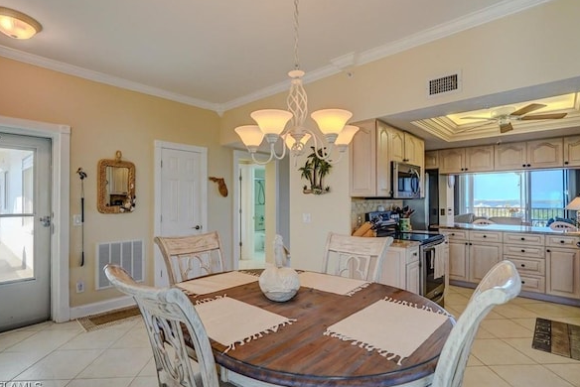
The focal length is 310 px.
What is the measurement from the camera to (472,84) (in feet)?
8.11

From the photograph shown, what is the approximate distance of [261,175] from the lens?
7.46 meters

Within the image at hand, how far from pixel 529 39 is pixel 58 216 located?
4528 mm

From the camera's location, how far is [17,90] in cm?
305

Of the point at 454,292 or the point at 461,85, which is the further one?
the point at 454,292

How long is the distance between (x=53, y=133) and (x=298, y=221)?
2.82m

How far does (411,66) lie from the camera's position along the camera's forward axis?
9.25 ft

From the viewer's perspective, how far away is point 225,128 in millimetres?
4733

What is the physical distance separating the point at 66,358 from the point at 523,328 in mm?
4203

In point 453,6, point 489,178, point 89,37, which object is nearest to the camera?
point 453,6

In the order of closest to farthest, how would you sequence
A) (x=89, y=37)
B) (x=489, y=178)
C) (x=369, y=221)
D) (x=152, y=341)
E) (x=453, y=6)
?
1. (x=152, y=341)
2. (x=453, y=6)
3. (x=89, y=37)
4. (x=369, y=221)
5. (x=489, y=178)

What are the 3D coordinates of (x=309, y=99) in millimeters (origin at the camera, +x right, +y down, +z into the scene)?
(228, -1106, 3625)

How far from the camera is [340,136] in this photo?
2052mm

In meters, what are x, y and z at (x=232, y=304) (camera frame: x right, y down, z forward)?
(-0.28, 0.55, 1.56)

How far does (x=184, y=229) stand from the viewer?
4.32 m

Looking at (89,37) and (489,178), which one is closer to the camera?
(89,37)

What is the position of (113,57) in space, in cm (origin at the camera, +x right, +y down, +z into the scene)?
(-179, -138, 312)

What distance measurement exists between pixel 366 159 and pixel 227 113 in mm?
2441

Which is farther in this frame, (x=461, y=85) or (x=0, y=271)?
(x=0, y=271)

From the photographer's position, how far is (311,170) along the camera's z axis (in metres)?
3.56

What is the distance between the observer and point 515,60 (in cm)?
228

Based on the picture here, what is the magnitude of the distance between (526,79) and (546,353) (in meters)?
2.25

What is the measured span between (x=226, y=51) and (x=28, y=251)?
2.96 m
